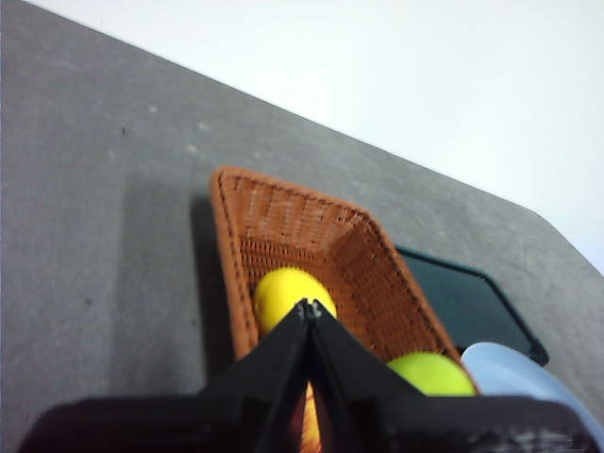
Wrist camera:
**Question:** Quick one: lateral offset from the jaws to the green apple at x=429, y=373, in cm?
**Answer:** 8.1 centimetres to the right

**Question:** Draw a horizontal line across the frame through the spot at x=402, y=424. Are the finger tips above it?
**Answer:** yes

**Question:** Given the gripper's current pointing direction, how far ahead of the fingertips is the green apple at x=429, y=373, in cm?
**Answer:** ~12.2 centimetres

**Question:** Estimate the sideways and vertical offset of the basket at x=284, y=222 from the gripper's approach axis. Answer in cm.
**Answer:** 2.5 centimetres to the left / 7.8 centimetres down

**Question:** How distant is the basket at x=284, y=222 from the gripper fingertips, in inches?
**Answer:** ~12.3 inches

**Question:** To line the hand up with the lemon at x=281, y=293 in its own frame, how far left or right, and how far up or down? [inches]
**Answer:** 0.8 inches to the left / 3.3 inches down

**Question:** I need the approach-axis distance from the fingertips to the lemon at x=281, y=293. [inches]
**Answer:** ~6.3 inches

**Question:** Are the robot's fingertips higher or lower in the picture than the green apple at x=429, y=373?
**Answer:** higher

